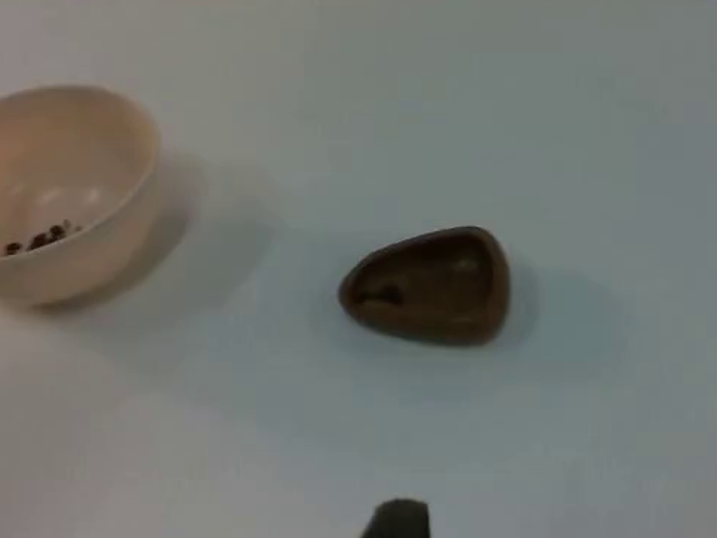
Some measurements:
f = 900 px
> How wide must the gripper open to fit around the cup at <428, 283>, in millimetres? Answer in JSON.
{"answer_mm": 64}
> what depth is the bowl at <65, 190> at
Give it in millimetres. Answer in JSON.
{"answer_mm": 576}
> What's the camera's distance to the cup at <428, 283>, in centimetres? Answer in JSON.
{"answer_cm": 51.2}
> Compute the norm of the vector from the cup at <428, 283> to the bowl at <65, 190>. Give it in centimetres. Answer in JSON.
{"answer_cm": 24.8}
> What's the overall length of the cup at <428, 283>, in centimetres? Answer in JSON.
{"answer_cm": 9.5}
